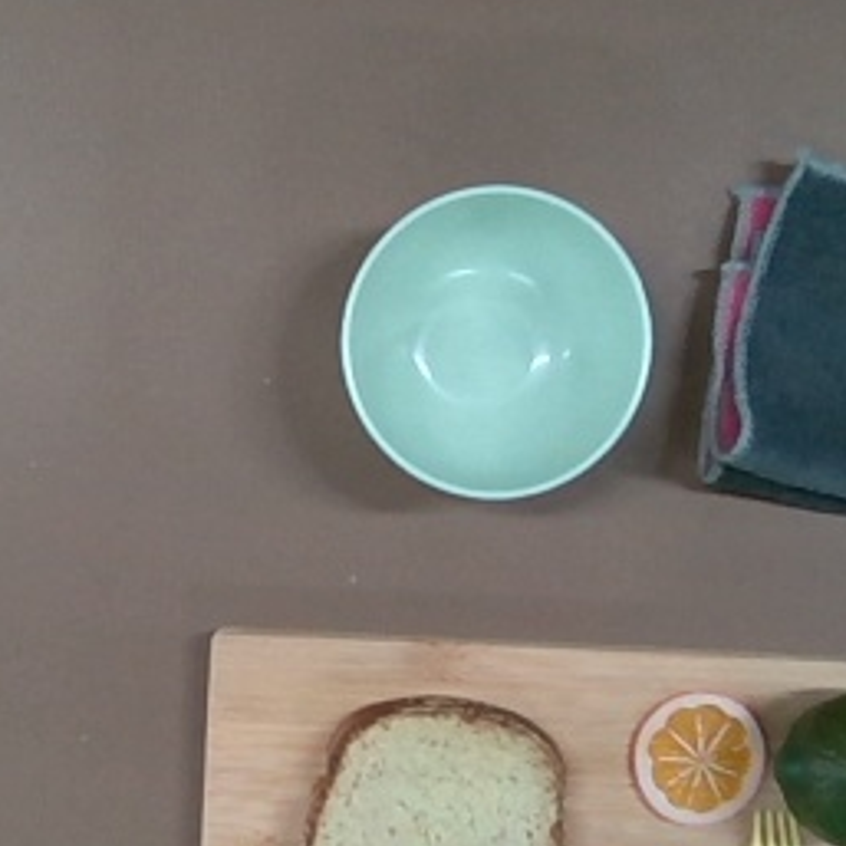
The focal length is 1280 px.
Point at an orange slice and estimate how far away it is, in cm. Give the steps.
Pixel: (699, 755)
Endpoints: (633, 758), (765, 758)
Span in pixels = 765 - 633 = 132 px
Actual span ≈ 5.6 cm
Distance from the camera = focal length · actual span / span in pixels = 1280 · 5.6 / 132 = 54.3 cm
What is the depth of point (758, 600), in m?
0.554
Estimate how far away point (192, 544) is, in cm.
55.1
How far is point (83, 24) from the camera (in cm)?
53.2
